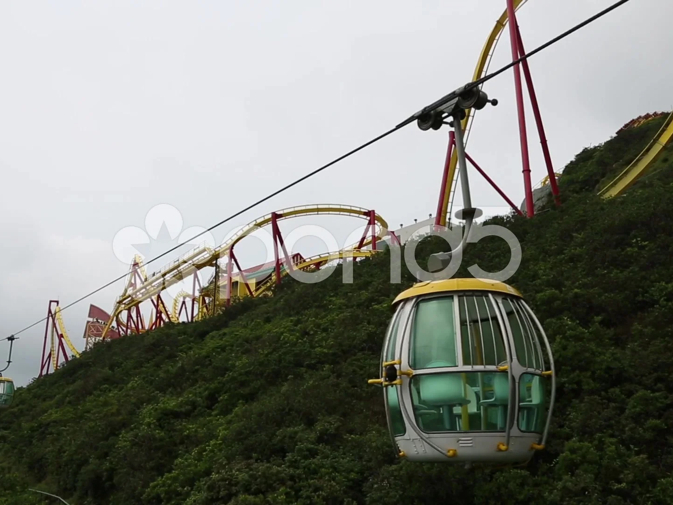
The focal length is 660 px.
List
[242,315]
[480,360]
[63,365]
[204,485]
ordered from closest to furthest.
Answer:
[480,360], [204,485], [242,315], [63,365]

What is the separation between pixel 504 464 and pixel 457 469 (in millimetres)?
2762

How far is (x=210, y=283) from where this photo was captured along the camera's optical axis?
33293mm

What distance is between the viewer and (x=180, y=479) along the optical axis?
11238 millimetres

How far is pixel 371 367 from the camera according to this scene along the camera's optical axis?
13339 millimetres

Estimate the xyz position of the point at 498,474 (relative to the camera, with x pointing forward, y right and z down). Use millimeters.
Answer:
(8148, 1997, 2738)

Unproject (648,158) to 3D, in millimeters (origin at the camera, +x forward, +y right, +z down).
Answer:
(18990, 8899, -2671)

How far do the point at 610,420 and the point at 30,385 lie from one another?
28.4 m

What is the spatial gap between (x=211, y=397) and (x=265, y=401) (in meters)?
2.94

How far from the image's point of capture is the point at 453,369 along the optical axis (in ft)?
18.1

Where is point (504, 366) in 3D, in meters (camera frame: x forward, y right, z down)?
(5.56, 1.41, 0.96)

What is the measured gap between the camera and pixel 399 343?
5.92 metres

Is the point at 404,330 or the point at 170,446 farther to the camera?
the point at 170,446

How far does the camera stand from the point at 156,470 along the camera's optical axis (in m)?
12.4

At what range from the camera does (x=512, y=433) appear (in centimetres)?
555

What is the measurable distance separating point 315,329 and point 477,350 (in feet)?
39.4

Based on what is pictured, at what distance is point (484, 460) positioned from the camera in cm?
556

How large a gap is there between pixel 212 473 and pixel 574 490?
19.2 feet

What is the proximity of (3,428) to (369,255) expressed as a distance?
14.7m

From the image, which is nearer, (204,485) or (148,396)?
(204,485)

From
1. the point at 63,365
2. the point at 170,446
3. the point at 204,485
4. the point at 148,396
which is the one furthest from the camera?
the point at 63,365

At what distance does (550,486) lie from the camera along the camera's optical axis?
776 cm
